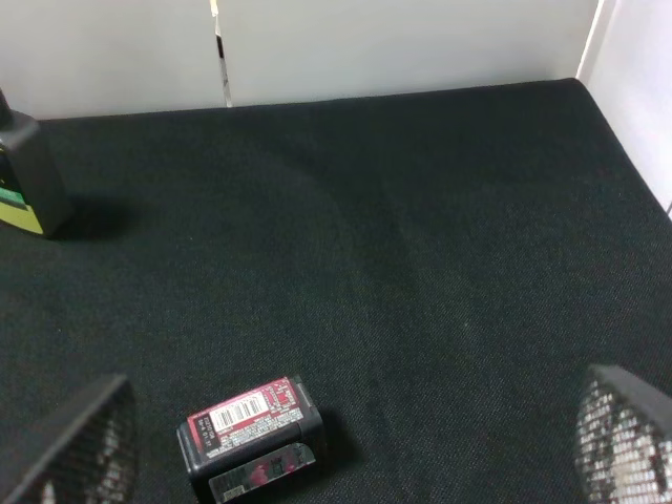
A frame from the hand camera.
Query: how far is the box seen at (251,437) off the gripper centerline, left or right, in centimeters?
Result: left by 5.0 cm
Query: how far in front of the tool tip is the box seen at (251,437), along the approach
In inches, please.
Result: 7.6 in
